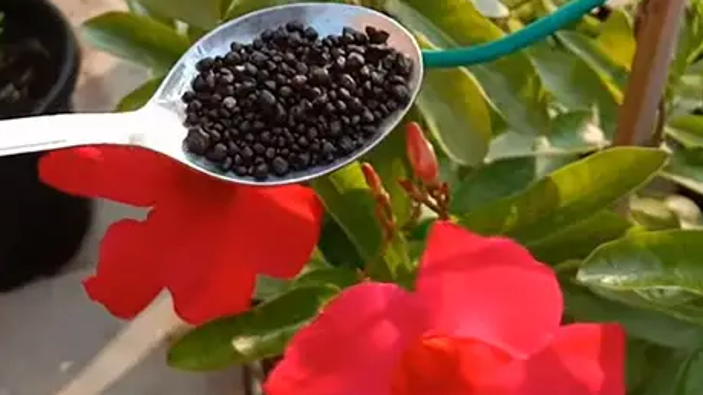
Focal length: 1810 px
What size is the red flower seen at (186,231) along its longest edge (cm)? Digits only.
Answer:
7.5
